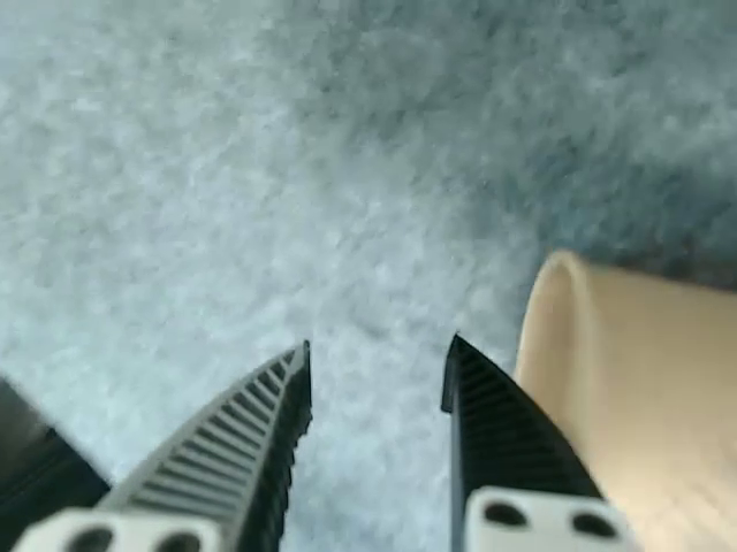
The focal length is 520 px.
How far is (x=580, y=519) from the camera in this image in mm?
74

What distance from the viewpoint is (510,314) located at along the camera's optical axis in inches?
7.27

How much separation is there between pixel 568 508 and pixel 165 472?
0.063 meters

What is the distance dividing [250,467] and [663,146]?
0.480 ft

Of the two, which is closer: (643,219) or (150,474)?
(150,474)

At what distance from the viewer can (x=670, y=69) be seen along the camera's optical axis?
0.149m

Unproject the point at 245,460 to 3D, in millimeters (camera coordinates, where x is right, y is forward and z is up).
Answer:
(-19, 89, -32)

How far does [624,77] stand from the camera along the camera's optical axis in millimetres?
154

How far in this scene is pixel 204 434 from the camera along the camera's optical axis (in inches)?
3.76

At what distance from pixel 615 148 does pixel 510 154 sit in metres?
0.031

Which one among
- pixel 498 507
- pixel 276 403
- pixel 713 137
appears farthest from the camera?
pixel 713 137

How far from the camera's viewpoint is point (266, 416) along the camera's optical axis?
101 millimetres

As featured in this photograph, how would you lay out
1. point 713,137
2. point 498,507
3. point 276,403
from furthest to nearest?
1. point 713,137
2. point 276,403
3. point 498,507

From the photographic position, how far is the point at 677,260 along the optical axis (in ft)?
0.540

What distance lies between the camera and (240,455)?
0.296 feet

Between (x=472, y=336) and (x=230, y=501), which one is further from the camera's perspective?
(x=472, y=336)

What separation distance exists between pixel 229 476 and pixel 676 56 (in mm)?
158

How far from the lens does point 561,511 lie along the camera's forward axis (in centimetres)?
7.4

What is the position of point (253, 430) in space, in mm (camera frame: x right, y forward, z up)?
(-19, 97, -29)

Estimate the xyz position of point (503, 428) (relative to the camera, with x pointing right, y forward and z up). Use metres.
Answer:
(0.027, 0.096, -0.029)

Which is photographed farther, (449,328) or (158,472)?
(449,328)
